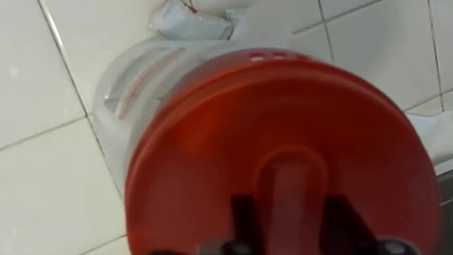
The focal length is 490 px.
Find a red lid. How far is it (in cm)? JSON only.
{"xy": [274, 128], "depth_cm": 16.5}
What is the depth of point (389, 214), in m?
0.18
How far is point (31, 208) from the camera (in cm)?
39.9
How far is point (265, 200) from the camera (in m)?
0.17
